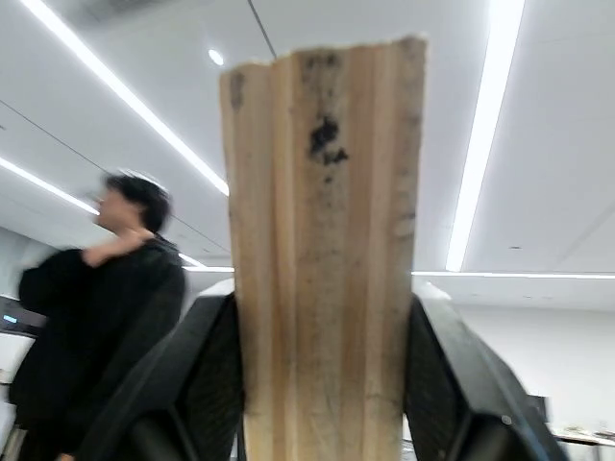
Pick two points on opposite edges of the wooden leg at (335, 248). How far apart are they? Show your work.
True span ≈ 4.5 cm
Edges: (232, 248), (413, 248)
Apparent span = 413 − 232 = 181 px
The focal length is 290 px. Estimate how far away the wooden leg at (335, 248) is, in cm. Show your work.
Depth = focal length × true span ÷ apparent span = 290 × 4.5 ÷ 181 = 7.2 cm
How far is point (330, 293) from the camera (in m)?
0.071
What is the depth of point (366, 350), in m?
0.073
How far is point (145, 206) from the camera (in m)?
1.091
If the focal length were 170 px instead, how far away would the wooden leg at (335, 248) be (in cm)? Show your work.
Depth = focal length × true span ÷ apparent span = 170 × 4.5 ÷ 181 = 4.2 cm
